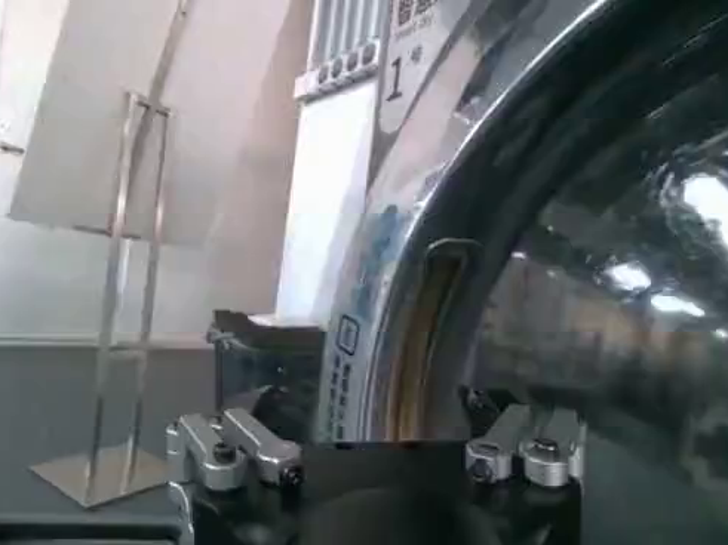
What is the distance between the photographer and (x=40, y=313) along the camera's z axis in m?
2.995

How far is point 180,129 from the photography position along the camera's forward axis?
4.723 ft

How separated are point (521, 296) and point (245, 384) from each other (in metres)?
1.450

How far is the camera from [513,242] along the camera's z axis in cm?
28.4

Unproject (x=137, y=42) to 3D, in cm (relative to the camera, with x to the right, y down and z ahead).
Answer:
(-59.3, -60.1, 126.6)

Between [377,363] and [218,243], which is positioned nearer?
[377,363]

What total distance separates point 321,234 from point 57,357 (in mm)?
1876

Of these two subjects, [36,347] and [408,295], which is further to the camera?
[36,347]

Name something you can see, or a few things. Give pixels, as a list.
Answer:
- door [610, 265]

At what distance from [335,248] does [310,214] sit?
253mm

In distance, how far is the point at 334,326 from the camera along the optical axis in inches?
12.95

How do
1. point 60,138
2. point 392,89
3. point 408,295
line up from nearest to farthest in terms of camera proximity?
point 408,295 → point 392,89 → point 60,138

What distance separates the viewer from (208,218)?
64.05 inches

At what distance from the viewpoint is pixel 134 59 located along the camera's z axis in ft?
4.184

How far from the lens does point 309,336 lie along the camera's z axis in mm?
1708

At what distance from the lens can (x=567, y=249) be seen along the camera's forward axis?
27.5cm

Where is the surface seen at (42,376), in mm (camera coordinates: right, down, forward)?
(-1537, 499, 2266)

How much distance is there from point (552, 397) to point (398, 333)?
0.095 m
